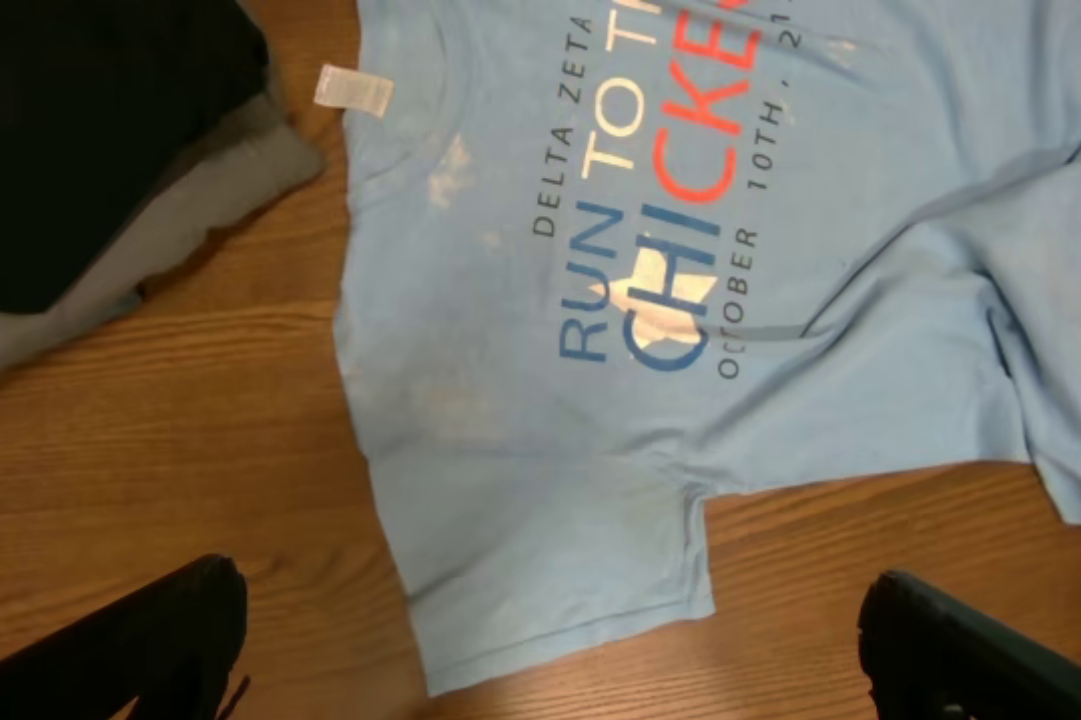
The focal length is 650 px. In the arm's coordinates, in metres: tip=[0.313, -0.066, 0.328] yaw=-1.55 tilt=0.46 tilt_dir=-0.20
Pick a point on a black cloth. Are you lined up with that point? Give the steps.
Black cloth: at (71, 89)
Where the gripper would land: (501, 408)
Offset right in the image ≈ -0.202 m
Offset up in the image ≈ 0.156 m
Image right, in the arm's axes = (cos(yaw), sin(yaw)) = (cos(-1.55), sin(-1.55)) = (0.021, -1.000)
Image up, in the arm's axes = (-sin(yaw), cos(yaw)) = (1.000, 0.021)
Move = offset right · image right + offset up · image up = -0.202 · (0.021, -1.000) + 0.156 · (1.000, 0.021) = (0.152, 0.205) m
Target = tip + move = (0.313, -0.066) + (0.152, 0.205) = (0.465, 0.139) m
Length of the move = √(0.152² + 0.205²) = 0.255 m
Lined up (within 0.02 m)? 0.255 ≥ 0.02, so no
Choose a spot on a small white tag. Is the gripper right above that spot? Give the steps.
Small white tag: at (357, 91)
Where the gripper would land: (501, 408)
Offset right in the image ≈ -0.093 m
Offset up in the image ≈ 0.203 m
Image right, in the arm's axes = (cos(yaw), sin(yaw)) = (cos(-1.55), sin(-1.55)) = (0.021, -1.000)
Image up, in the arm's axes = (-sin(yaw), cos(yaw)) = (1.000, 0.021)
Move = offset right · image right + offset up · image up = -0.093 · (0.021, -1.000) + 0.203 · (1.000, 0.021) = (0.201, 0.097) m
Target = tip + move = (0.313, -0.066) + (0.201, 0.097) = (0.514, 0.031) m
Length of the move = √(0.201² + 0.097²) = 0.223 m
Lined up (within 0.02 m)? 0.223 ≥ 0.02, so no
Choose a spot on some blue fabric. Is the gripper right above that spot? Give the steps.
Blue fabric: at (777, 251)
Where the gripper would land: (501, 408)
Offset right in the image ≈ 0.188 m
Offset up in the image ≈ 0.107 m
Image right, in the arm's axes = (cos(yaw), sin(yaw)) = (cos(-1.55), sin(-1.55)) = (0.021, -1.000)
Image up, in the arm's axes = (-sin(yaw), cos(yaw)) = (1.000, 0.021)
Move = offset right · image right + offset up · image up = 0.188 · (0.021, -1.000) + 0.107 · (1.000, 0.021) = (0.111, -0.186) m
Target = tip + move = (0.313, -0.066) + (0.111, -0.186) = (0.424, -0.252) m
Length of the move = √(0.111² + (-0.186)²) = 0.217 m
Lined up (within 0.02 m)? 0.217 ≥ 0.02, so no
